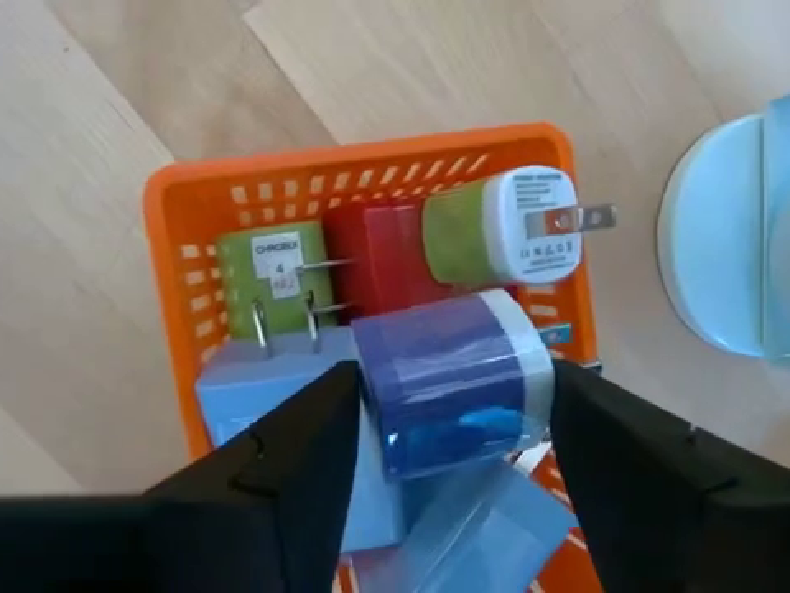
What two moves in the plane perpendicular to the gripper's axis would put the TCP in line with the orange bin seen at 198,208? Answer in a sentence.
You'd go 6.5 centimetres left and 2.8 centimetres up.
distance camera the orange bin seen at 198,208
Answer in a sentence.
The orange bin seen at 198,208 sits about 13.8 centimetres away.
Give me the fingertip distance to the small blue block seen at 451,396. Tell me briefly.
Something like 1.3 centimetres.
